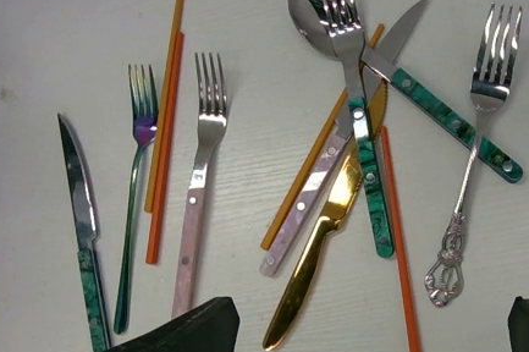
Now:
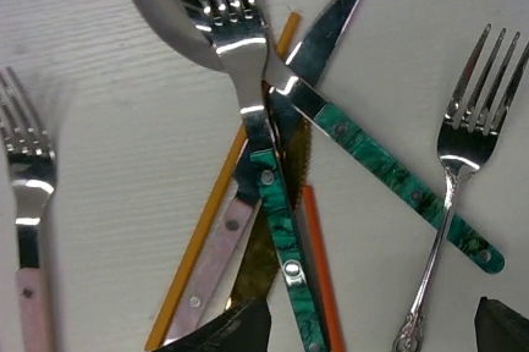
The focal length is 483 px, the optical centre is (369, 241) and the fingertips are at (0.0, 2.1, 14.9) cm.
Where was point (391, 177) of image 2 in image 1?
[439, 113]
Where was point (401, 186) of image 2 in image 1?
[446, 118]
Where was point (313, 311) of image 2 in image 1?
[383, 210]
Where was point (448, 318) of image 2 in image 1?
[485, 219]
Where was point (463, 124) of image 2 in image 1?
[486, 74]
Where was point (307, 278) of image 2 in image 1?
[380, 185]
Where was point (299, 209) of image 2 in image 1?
[377, 140]
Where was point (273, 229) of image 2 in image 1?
[359, 149]
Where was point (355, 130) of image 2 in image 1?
[415, 84]
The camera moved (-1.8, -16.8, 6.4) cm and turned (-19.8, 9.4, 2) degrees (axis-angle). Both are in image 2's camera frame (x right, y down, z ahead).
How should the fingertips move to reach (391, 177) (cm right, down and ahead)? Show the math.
In image 1: (439, 113)
Lens distortion: small
Corrected for the turn = (439, 113) rotated by (19.8, -9.4, -2) degrees = (355, -92)
Shift in y = -92 - 177 = -269 px
Pixels from centre = -92 - 241 = -333 px
Depth = (focal length × move down - pixels from centre × move ahead) / shift = (483 × (-16.8) - (-333) × 6.4) / (-269) = (-8114.4 - (-2131.2)) / (-269) = -5983.2 / (-269) = 22.2 cm
Right of the camera = (x - centre x) × depth / focal length = (391 - 369) × 22.2 / 483 = 1.0 cm
Down from the camera = (y - centre y) × depth / focal length = (177 - 241) × 22.2 / 483 = -2.9 cm
From the fingertips = (right, down, depth) - fingertips = (1.0, -2.9, 22.2) - (0.0, 2.1, 14.9) = (1.0, -5.0, 7.3) cm
Between the fingers? no
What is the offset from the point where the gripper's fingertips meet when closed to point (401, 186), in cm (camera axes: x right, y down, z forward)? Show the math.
In image 1: (446, 118)
Lens distortion: small
Corrected for the turn = (446, 118) rotated by (19.8, -9.4, -2) degrees = (363, -85)
Shift in y = -85 - 186 = -271 px
Pixels from centre = -85 - 241 = -326 px
Depth = (focal length × move down - pixels from centre × move ahead) / shift = (483 × (-16.8) - (-326) × 6.4) / (-271) = (-8114.4 - (-2086.4)) / (-271) = -6028 / (-271) = 22.2 cm
Right of the camera = (x - centre x) × depth / focal length = (401 - 369) × 22.2 / 483 = 1.5 cm
Down from the camera = (y - centre y) × depth / focal length = (186 - 241) × 22.2 / 483 = -2.5 cm
From the fingertips = (right, down, depth) - fingertips = (1.5, -2.5, 22.2) - (0.0, 2.1, 14.9) = (1.5, -4.6, 7.3) cm
Between the fingers? no
